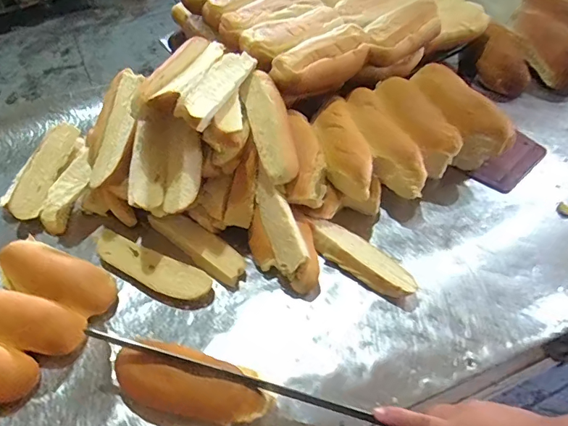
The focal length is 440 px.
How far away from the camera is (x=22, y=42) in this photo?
221.1cm

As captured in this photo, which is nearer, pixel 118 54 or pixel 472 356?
pixel 472 356

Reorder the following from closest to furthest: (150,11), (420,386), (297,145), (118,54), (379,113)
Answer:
(420,386)
(297,145)
(379,113)
(118,54)
(150,11)

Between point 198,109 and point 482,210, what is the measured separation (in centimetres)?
39.7

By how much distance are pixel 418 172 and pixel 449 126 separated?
0.085m

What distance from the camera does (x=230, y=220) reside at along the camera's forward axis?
20.96 inches

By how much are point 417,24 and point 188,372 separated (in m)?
0.529

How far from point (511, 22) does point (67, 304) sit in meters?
0.825

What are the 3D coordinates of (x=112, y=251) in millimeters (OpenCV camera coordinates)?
(-208, 46, 522)

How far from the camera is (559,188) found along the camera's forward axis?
0.629 m

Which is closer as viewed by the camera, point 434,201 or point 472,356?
point 472,356

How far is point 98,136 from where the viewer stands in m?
0.524

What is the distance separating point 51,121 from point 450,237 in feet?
1.966

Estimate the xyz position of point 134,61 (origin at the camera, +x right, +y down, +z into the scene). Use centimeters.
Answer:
(-73.0, -73.9, 210.4)

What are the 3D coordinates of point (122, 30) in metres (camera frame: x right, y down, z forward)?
(-0.842, -0.950, 2.237)

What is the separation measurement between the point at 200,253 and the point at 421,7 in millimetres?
452

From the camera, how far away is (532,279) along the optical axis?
0.549m

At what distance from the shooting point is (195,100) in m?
0.445

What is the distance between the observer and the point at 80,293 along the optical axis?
48.0cm

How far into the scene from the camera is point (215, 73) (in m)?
0.488

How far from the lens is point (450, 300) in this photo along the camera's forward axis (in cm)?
52.4

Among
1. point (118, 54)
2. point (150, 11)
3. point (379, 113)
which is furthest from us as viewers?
point (150, 11)

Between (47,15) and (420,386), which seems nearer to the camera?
(420,386)
